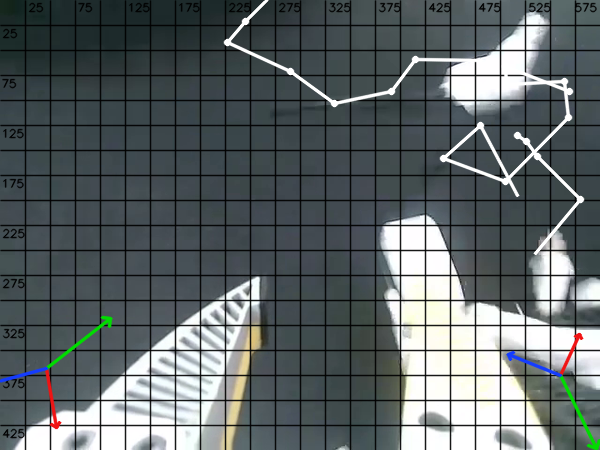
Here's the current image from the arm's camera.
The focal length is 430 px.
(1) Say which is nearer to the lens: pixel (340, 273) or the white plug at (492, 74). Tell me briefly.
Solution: That would be pixel (340, 273).
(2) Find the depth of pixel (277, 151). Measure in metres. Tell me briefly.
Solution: Maybe 0.30 m.
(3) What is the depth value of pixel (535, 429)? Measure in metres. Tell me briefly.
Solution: Maybe 0.07 m.
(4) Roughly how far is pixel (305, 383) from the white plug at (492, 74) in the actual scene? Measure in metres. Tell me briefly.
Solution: My estimate is 0.26 m.
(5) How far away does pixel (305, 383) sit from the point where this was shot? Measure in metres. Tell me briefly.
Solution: Roughly 0.22 m from the viewpoint.
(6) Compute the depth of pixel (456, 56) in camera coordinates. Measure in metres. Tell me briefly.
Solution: It's 0.36 m away.
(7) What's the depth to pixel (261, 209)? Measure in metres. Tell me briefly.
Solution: Around 0.28 m.
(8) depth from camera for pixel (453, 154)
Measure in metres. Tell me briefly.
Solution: The camera is 0.30 m from pixel (453, 154).
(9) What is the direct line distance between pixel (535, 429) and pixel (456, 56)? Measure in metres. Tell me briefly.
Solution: I get 0.35 m.
